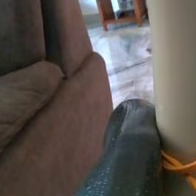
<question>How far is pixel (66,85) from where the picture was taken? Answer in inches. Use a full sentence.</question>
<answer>Pixel (66,85) sits 38.8 inches from the camera.</answer>
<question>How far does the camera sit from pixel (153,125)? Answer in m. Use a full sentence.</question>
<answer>Looking through the camera, pixel (153,125) is about 0.080 meters away.</answer>
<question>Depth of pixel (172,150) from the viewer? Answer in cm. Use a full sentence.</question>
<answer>The z-distance from the camera to pixel (172,150) is 7.7 centimeters.</answer>
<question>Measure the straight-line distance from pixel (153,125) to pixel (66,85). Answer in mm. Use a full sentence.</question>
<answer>The direct distance between pixel (153,125) and pixel (66,85) works out to 911 millimeters.</answer>
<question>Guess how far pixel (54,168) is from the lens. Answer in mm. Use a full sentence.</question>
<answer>The z-distance from the camera to pixel (54,168) is 907 millimeters.</answer>
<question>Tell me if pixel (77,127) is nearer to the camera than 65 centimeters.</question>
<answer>No</answer>
